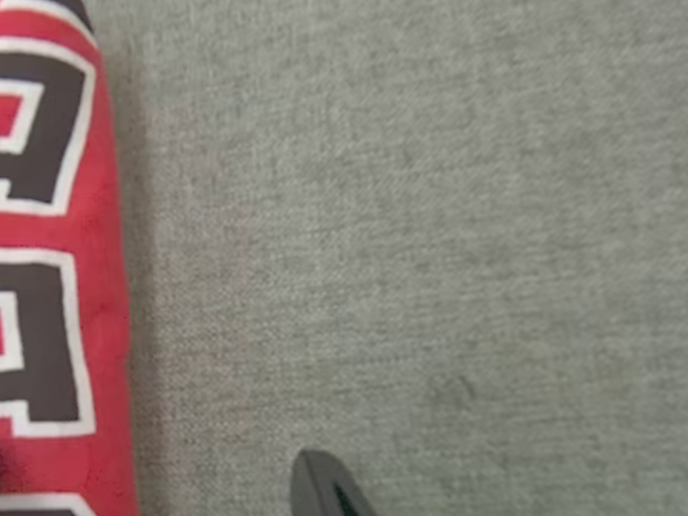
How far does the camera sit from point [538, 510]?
4.4 inches
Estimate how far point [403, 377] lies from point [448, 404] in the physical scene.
0.3 inches
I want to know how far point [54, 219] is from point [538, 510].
3.1 inches
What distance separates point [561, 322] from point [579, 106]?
1.4 inches
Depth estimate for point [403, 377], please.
4.7 inches
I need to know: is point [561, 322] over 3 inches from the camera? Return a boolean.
true
